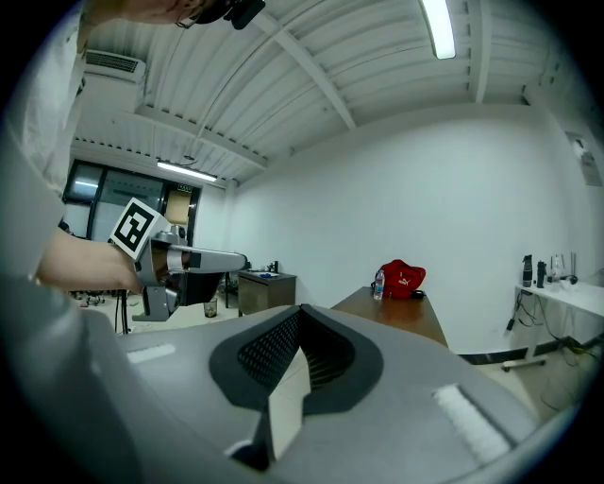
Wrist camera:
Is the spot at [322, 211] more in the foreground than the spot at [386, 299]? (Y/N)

N

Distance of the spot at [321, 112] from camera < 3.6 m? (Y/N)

Y

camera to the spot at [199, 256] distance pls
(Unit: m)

I'd estimate 0.15 m.

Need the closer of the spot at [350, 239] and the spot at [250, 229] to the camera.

the spot at [350, 239]

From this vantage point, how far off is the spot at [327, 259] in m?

Its depth is about 1.62 m.

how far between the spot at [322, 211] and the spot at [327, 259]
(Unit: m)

Best guess: 0.59 m.

